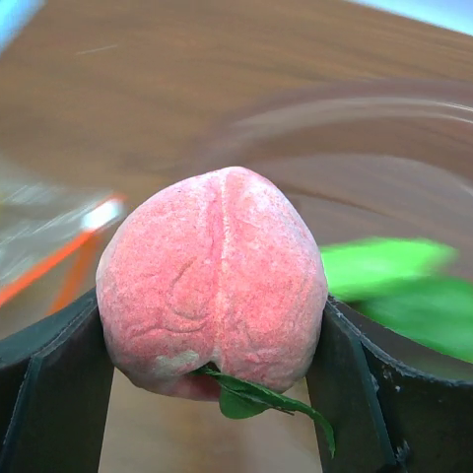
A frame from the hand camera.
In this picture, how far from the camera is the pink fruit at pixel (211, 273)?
approximately 9.9cm

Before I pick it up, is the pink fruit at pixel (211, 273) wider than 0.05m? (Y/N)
Y

